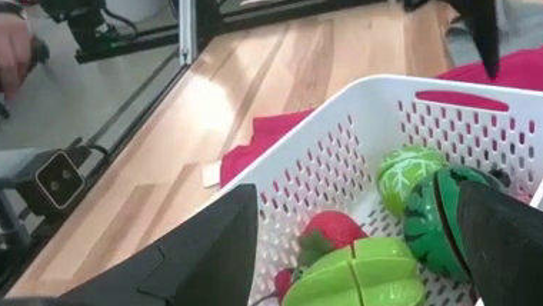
Operator: Can you confirm the green round fruit @ (432, 230) lies to the right of the end effector?
(1) No
(2) Yes
Robot: (2) Yes
Operator: How far above or below the gripper's pointing line is the green round fruit @ (432, 230) in the wrist camera image?
(1) down: 9.0 cm
(2) up: 9.0 cm
Robot: (1) down: 9.0 cm
Operator: Determine if the end effector, advanced 6 cm along its pointing direction, would still be short of the green round fruit @ (432, 230).
(1) Yes
(2) No
Robot: (1) Yes
